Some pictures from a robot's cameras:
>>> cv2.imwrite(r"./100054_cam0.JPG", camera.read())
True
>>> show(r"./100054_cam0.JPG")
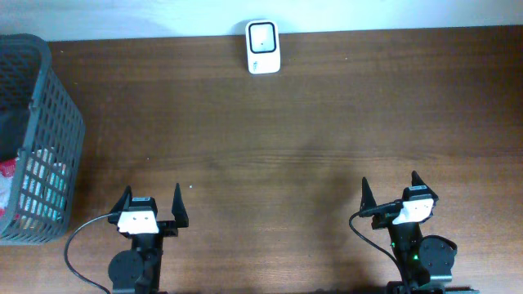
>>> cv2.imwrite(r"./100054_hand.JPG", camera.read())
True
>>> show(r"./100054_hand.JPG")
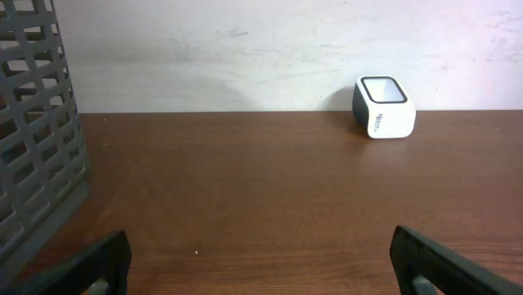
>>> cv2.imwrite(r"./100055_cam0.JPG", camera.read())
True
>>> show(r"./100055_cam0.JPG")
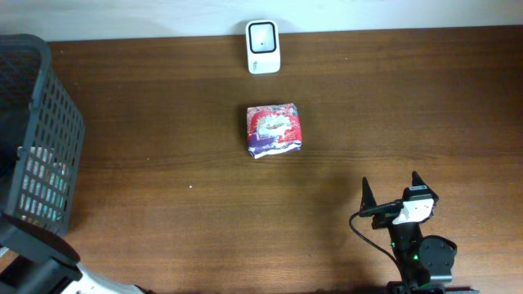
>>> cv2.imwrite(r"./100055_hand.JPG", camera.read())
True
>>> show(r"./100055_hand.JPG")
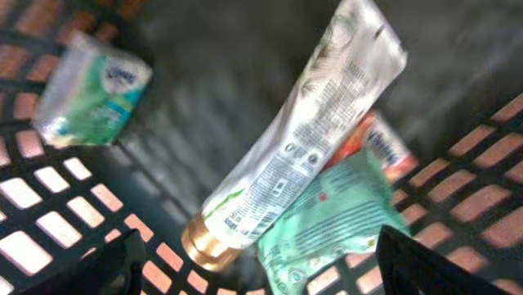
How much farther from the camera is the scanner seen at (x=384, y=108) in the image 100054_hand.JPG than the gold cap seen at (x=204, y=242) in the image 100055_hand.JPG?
299 mm
